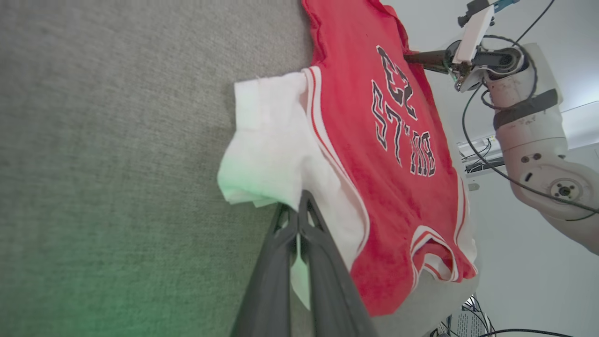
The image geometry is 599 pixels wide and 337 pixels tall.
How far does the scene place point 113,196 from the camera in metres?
0.089

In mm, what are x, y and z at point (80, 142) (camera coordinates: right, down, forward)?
(-82, -8, 84)

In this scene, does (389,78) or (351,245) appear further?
(389,78)

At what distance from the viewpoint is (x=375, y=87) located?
0.738 ft

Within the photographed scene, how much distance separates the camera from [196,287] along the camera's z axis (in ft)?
0.346

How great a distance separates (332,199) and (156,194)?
3.52 inches

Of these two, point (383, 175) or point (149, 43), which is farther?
point (383, 175)

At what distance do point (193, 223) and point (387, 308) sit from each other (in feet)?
0.462

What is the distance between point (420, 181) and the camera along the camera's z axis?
0.260 m

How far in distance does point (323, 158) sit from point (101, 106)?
0.353 ft

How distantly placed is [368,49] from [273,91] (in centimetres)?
15.3

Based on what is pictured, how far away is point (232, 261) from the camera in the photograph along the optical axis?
117mm

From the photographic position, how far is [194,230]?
10.7 cm

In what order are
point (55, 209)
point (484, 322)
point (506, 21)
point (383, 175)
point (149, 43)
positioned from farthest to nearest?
point (484, 322) → point (506, 21) → point (383, 175) → point (149, 43) → point (55, 209)

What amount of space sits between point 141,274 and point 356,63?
0.688 ft

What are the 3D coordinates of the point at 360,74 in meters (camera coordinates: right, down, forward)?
(0.055, -0.079, 0.206)

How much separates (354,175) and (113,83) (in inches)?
5.70

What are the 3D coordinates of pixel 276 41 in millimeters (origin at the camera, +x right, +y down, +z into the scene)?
(-16, -85, 161)

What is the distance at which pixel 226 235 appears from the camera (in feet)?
0.383

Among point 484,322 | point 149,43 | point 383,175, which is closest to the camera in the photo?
point 149,43

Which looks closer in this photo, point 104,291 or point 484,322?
point 104,291

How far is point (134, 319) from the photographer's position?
8.6 cm

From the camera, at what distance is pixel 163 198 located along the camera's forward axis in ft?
0.330
